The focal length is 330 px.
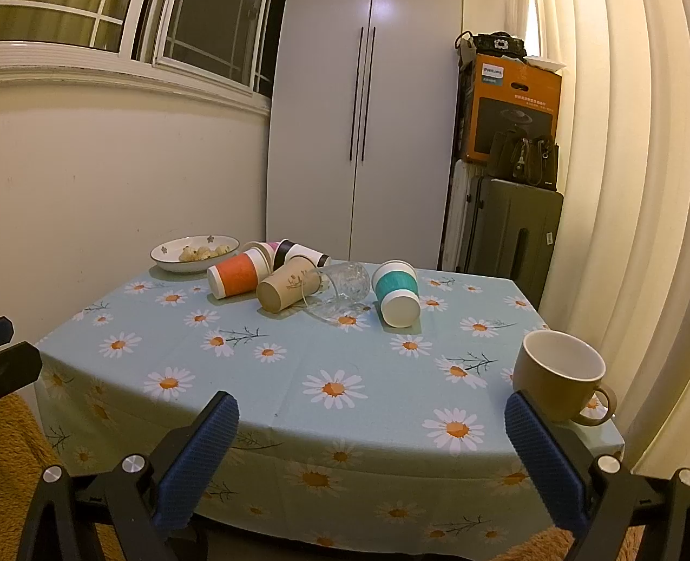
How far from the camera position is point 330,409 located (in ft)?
1.014

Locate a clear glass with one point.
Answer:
[341, 291]

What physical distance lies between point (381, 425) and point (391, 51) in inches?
72.30

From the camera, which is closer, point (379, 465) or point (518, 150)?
point (379, 465)

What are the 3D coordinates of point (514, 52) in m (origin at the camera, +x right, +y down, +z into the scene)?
(0.749, -1.082, 1.120)

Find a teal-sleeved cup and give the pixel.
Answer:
(396,294)

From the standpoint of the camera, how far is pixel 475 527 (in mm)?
283

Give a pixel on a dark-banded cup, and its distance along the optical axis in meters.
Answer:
(293, 249), 0.590 meters

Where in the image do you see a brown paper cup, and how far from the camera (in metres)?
[290,287], 0.489 metres

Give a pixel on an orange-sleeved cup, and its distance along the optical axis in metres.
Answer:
[236,276], 0.520 metres

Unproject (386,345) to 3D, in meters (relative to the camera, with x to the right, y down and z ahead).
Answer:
(0.054, 0.084, 0.424)

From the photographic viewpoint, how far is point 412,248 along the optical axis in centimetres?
184.5

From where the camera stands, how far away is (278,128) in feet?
5.652

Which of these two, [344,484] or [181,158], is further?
[181,158]

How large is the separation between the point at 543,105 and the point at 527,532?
161.6 cm

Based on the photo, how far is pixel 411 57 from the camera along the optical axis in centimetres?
147.4

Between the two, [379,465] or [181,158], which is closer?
[379,465]

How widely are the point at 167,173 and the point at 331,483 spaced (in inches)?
43.81

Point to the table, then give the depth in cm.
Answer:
(374, 356), 39.9 cm

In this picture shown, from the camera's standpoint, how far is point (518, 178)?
1.160 metres

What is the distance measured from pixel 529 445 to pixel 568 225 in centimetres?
137.9

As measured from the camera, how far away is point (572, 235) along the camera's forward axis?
3.654ft

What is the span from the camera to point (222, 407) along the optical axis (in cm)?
9.9
